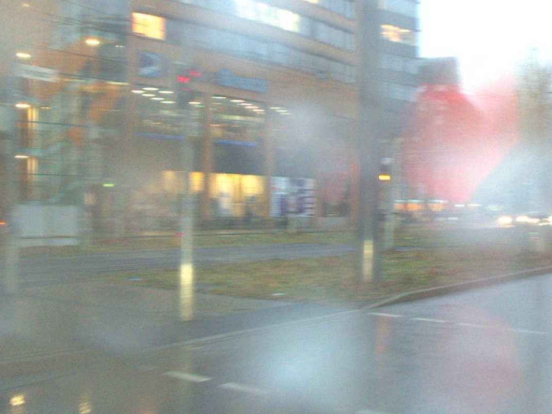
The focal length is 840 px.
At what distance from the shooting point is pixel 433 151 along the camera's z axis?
79.6 m

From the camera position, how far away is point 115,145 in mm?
33483

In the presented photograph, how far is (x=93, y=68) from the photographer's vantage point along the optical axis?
45.4 ft

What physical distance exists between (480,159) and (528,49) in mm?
55358

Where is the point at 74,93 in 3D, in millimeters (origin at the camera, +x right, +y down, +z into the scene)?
(-3305, -1783, 13785)

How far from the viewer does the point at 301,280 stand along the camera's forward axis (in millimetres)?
16218

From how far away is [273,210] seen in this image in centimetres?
7388

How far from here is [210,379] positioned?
289 inches

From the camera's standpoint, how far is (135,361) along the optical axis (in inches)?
325

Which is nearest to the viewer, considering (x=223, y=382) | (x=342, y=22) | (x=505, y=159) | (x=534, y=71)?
(x=223, y=382)

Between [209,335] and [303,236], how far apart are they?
1249 inches

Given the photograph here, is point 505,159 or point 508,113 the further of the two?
point 505,159

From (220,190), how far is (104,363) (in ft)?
201

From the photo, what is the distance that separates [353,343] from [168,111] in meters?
3.59

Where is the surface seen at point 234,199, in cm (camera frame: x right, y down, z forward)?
(-346, -57, 7053)

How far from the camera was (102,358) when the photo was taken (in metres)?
8.03

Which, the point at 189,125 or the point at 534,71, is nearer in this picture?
the point at 189,125

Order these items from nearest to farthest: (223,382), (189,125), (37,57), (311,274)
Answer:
(223,382) → (189,125) → (37,57) → (311,274)

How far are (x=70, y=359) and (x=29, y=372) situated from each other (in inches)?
15.4

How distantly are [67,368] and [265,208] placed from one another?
65.7 meters

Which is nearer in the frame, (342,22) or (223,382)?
(223,382)

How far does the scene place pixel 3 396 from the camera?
7.56m

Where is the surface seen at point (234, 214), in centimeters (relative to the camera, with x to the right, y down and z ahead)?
(-347, 55, 7053)
